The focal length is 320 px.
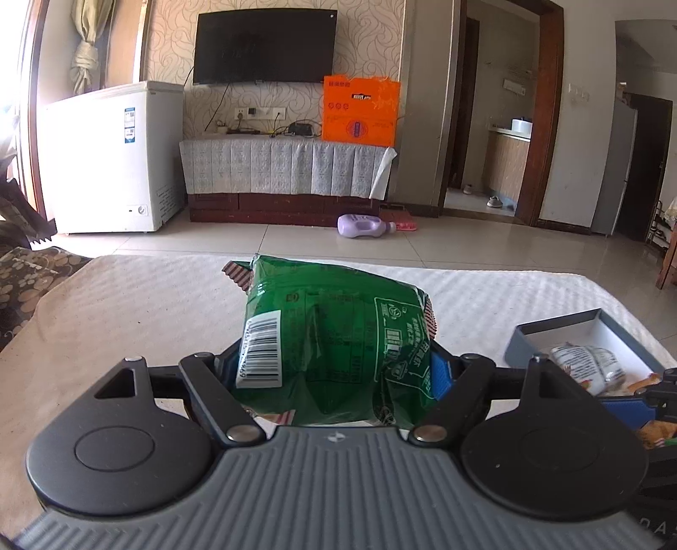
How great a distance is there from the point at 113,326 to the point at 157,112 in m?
1.610

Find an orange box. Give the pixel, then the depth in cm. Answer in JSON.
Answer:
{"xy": [361, 110], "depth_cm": 156.2}

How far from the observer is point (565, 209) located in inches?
92.16

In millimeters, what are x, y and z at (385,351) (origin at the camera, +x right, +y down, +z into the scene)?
(17, 32, 113)

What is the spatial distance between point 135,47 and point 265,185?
1.561 meters

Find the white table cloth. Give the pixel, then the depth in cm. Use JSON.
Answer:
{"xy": [148, 304], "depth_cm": 32.2}

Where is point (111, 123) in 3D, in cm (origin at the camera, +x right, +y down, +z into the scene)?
(-122.2, -76.1, 125.0)

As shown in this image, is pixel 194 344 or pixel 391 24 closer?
pixel 194 344

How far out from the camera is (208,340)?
0.286 m

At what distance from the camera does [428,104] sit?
191.2 centimetres

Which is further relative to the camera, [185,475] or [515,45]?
[515,45]

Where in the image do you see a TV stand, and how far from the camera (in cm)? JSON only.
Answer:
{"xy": [287, 169], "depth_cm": 169.4}

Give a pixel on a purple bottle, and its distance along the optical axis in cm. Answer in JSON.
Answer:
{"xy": [364, 226], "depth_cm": 173.7}

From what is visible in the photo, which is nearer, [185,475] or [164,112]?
[185,475]

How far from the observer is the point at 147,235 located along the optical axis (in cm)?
158.2

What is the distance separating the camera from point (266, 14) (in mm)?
1532

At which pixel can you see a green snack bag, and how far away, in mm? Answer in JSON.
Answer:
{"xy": [334, 338], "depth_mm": 113}

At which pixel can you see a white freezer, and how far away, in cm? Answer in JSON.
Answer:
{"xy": [110, 156], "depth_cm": 133.6}

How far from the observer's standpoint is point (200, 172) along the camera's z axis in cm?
165.9

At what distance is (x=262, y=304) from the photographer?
0.404ft

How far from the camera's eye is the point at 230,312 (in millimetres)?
331

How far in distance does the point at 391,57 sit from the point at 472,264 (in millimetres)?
1462

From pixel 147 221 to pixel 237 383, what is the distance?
180.2cm
